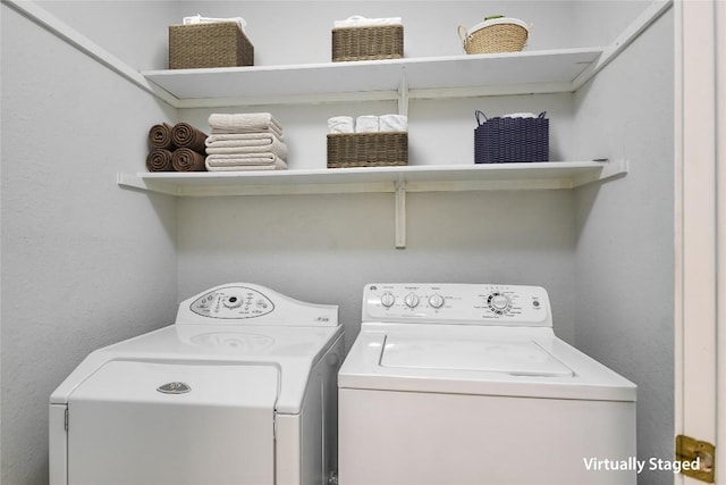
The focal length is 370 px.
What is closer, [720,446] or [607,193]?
[720,446]

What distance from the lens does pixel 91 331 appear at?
1305 mm

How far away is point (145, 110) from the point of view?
5.31ft

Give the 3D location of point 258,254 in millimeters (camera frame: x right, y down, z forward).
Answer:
(-518, 62, 1848)

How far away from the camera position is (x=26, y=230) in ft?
3.53

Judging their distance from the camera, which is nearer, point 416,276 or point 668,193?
point 668,193

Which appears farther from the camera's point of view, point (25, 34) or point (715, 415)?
point (25, 34)

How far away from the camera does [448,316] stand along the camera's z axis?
1438mm

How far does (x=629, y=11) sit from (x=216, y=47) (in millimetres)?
1532

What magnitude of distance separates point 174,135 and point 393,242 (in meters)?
1.06

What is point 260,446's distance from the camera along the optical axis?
0.93 metres

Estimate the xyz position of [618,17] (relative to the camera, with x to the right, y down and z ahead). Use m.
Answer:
(0.89, -0.78, 1.30)

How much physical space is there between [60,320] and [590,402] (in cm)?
152

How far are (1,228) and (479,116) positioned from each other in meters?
1.75

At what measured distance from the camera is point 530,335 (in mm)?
1377

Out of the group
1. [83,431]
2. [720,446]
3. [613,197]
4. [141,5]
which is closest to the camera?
[720,446]

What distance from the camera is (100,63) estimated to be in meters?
1.35

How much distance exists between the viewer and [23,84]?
107cm

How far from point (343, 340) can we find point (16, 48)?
4.67 ft

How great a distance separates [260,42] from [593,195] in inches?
66.0

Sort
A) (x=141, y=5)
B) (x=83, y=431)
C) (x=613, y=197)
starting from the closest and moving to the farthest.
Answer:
(x=83, y=431) → (x=613, y=197) → (x=141, y=5)

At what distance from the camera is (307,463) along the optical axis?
3.29ft

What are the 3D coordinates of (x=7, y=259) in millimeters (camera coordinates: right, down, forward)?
(-969, 46, 1020)
